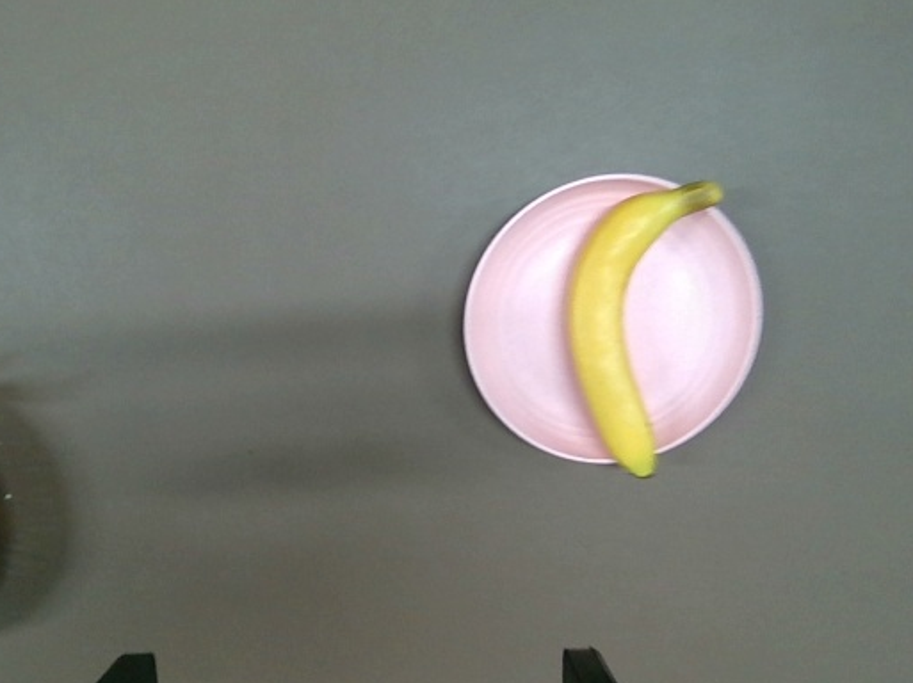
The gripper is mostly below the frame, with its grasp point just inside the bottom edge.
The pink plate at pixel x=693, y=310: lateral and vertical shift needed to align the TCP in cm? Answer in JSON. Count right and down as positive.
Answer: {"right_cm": 21.2, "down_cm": -9.3}
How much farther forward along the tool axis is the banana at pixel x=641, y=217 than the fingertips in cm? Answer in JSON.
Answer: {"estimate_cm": 28.9}
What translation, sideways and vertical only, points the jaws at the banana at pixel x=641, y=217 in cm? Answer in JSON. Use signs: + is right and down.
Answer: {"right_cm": 16.3, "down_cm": -15.0}
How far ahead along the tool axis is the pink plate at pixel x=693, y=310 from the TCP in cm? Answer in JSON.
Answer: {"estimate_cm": 32.2}
